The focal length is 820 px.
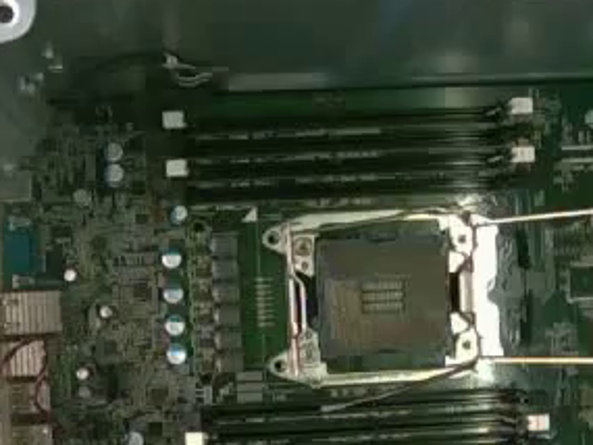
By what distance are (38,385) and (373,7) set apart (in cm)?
19.3

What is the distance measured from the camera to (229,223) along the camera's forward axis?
0.359 meters

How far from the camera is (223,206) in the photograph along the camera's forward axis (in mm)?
359

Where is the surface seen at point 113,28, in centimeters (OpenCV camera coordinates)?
(-5.6, -5.9, 25.4)

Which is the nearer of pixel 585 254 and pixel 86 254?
pixel 86 254

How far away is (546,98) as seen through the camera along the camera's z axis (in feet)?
1.256

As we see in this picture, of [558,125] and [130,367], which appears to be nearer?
[130,367]

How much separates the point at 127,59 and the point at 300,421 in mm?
168

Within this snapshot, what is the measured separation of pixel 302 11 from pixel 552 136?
0.170m

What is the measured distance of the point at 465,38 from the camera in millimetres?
314

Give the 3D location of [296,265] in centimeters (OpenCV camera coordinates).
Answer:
(0.0, 1.9, 36.0)

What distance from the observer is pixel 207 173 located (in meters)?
0.357

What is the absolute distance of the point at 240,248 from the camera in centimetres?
35.9

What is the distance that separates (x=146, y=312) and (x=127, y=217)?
0.139ft

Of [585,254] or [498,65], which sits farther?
[585,254]

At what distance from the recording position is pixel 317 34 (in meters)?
0.293

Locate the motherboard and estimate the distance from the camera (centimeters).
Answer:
(130, 304), 35.0 centimeters

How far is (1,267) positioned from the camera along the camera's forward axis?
1.086 feet
